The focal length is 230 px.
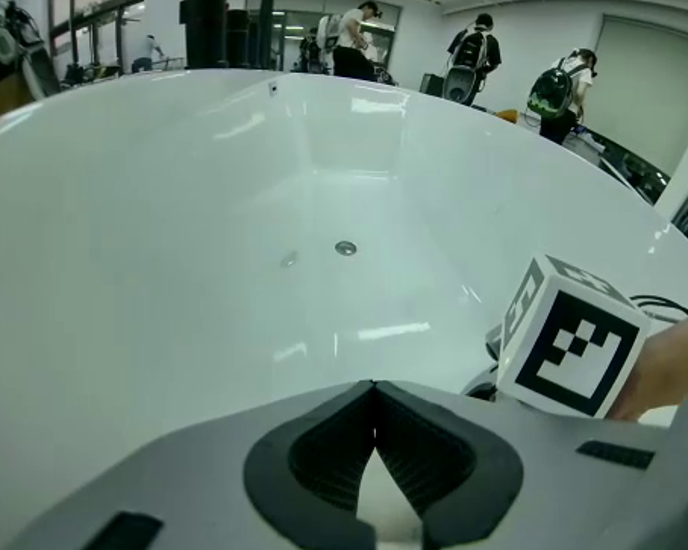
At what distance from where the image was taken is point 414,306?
54.7 cm

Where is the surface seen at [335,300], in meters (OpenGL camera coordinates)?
(-0.020, -0.061, -0.538)

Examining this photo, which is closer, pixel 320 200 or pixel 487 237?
pixel 487 237

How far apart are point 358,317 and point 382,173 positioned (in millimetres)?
813

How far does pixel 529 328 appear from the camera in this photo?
0.305ft

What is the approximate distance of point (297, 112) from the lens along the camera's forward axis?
861 millimetres

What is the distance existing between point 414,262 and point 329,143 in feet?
2.303

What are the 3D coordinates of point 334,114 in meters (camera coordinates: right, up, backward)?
(-0.058, 0.717, -0.900)

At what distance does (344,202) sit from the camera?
85.5cm

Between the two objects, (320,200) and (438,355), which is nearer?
(438,355)

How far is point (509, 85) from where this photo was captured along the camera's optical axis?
2327 millimetres

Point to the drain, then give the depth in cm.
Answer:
[343,249], 67.4 cm

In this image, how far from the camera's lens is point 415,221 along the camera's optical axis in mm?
802

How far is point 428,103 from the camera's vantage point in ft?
2.677

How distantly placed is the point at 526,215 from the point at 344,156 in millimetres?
820

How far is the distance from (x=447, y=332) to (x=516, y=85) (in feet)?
13.506

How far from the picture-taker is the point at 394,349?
462 mm

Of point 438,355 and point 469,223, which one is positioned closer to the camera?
point 438,355
